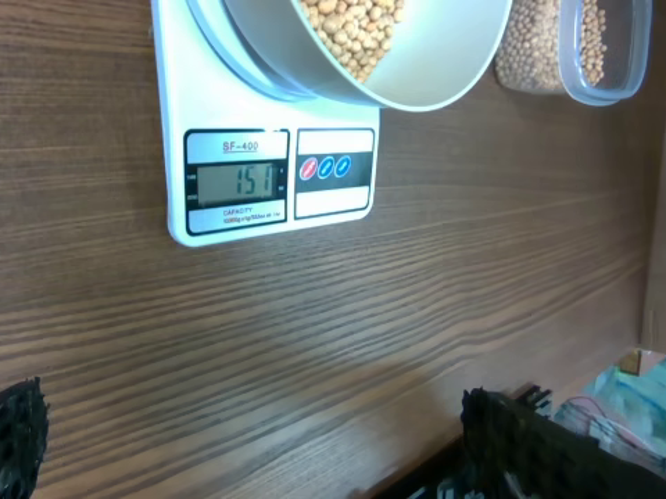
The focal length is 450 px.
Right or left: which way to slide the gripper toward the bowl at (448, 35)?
right

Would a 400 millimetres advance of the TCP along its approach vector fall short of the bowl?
No.

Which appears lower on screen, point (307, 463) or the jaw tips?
Point (307, 463).

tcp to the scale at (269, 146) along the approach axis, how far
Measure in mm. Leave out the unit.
183

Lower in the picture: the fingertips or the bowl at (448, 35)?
The fingertips.

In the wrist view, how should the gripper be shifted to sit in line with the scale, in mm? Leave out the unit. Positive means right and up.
2, 14

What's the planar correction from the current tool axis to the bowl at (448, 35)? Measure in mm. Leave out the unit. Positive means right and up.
99, 71

